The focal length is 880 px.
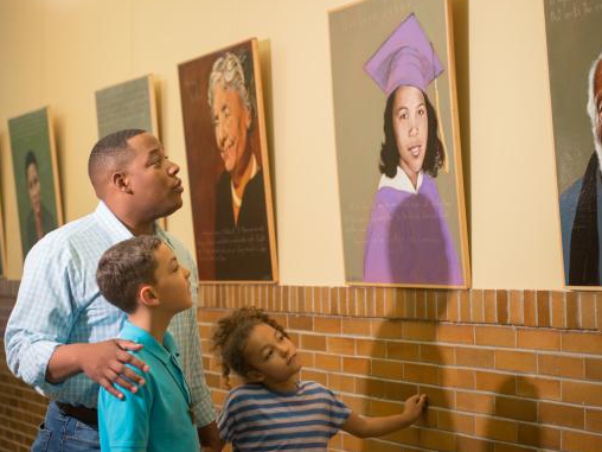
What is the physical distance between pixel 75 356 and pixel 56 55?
4.42 metres

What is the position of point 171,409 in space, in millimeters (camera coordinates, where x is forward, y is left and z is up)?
(2651, 393, -556)

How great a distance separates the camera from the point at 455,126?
3374 mm

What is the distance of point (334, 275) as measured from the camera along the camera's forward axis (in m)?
4.07

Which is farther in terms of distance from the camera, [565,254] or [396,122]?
[396,122]

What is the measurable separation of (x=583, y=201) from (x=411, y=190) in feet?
2.60

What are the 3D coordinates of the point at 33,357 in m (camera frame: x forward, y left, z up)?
(2.74, 0.84, -0.41)

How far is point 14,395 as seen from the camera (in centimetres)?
693

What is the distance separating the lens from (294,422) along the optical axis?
129 inches

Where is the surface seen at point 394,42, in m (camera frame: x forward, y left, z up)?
(3.64, -0.38, 0.76)

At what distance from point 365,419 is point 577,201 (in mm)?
1186

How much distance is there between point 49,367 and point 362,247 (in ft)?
5.17

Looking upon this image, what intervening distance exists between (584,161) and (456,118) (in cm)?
57

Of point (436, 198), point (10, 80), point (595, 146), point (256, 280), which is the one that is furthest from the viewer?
point (10, 80)

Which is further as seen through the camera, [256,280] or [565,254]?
[256,280]

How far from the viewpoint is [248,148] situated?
14.7ft

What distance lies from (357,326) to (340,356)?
189 millimetres

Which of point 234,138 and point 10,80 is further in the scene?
point 10,80

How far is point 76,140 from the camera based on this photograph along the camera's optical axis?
624 cm

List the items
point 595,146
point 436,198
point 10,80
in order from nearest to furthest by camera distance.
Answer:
1. point 595,146
2. point 436,198
3. point 10,80

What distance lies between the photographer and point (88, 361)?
2.56 m

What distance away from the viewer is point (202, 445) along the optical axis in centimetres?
334

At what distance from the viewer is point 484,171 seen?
11.0 feet
